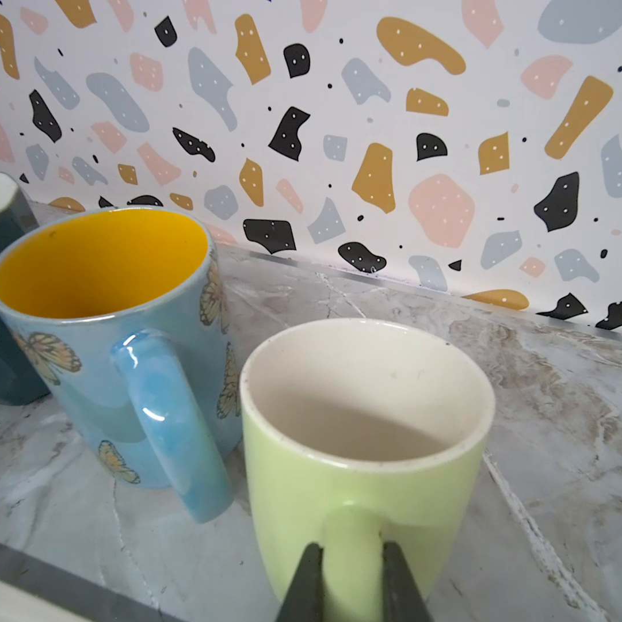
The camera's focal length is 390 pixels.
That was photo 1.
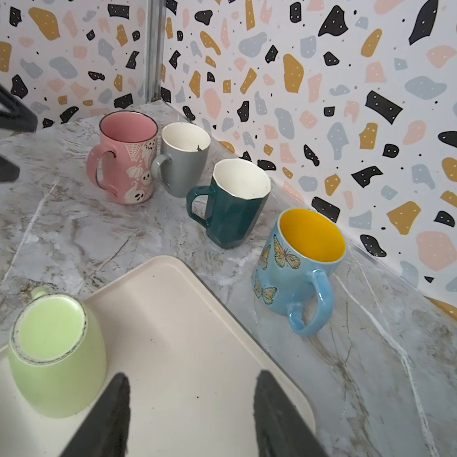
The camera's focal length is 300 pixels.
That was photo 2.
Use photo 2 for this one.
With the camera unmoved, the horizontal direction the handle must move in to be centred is left.
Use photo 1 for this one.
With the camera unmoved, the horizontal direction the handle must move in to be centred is right.
